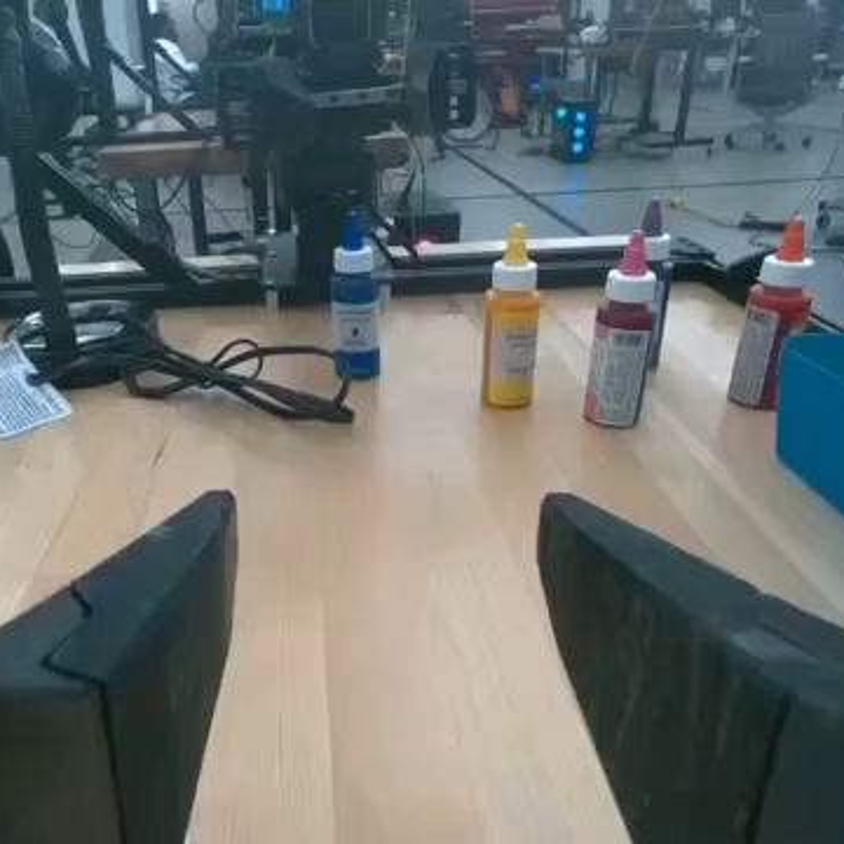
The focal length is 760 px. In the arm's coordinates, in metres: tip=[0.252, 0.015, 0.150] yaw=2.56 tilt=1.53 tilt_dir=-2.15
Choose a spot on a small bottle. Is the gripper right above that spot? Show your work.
Small bottle: at (779, 303)
Spot straight below the gripper: below the image
Error right in the image ≈ 0.264 m
Error up in the image ≈ 0.352 m
Image right, in the arm's axes = (cos(yaw), sin(yaw)) = (cos(2.56), sin(2.56)) = (-0.836, 0.549)
Image up, in the arm's axes = (-sin(yaw), cos(yaw)) = (-0.549, -0.836)
Move = error right × image right + error up × image up = 0.264 × (-0.836, 0.549) + 0.352 × (-0.549, -0.836) = (-0.414, -0.149) m
Goal = tip + move = (0.252, 0.015) + (-0.414, -0.149) = (-0.162, -0.134) m
Length of the move = √((-0.414)² + (-0.149)²) = 0.440 m
Lined up (within 0.02 m)? 0.440 ≥ 0.02, so no
